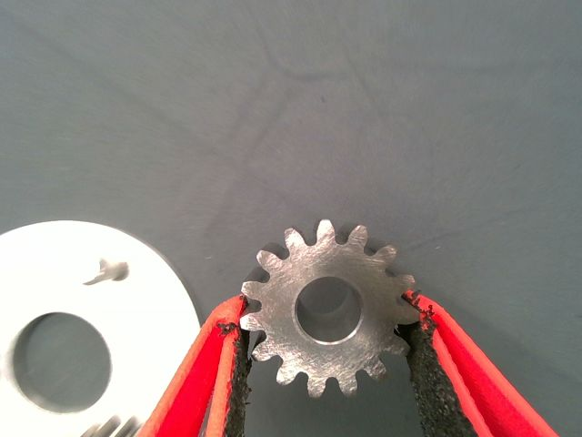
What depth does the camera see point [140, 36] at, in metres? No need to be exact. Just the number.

0.19

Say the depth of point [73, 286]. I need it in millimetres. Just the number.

173

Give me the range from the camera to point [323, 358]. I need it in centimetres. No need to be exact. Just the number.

8

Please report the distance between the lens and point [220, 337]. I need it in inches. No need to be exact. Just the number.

3

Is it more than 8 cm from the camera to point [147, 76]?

Yes

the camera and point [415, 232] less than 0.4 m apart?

Yes

